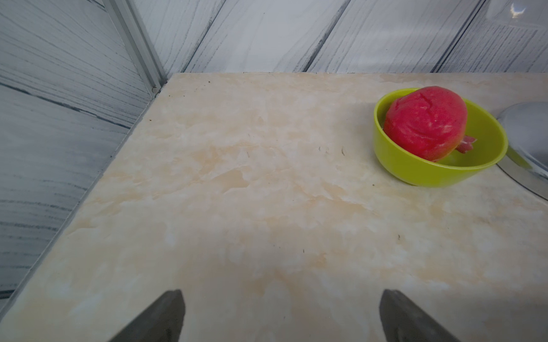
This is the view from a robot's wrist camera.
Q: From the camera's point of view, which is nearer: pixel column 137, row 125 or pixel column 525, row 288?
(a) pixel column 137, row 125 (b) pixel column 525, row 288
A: b
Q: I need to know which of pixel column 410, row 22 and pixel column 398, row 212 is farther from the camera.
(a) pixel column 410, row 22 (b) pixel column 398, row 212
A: a
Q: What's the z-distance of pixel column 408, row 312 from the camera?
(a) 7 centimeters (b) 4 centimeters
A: a
